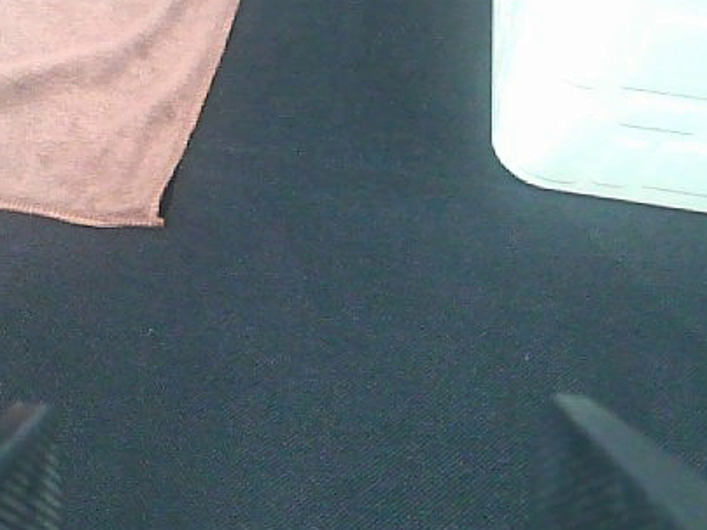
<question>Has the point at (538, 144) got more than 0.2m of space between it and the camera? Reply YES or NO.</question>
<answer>YES</answer>
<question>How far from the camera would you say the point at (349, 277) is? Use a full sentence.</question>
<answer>Looking through the camera, the point at (349, 277) is about 0.418m away.</answer>
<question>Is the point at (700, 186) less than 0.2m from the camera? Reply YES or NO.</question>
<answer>NO</answer>
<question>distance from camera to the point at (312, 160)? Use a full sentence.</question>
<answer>From the lens, the point at (312, 160) is about 0.462m away.</answer>
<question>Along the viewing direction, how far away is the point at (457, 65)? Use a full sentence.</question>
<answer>Seen from the camera, the point at (457, 65) lies at a depth of 0.523m.</answer>
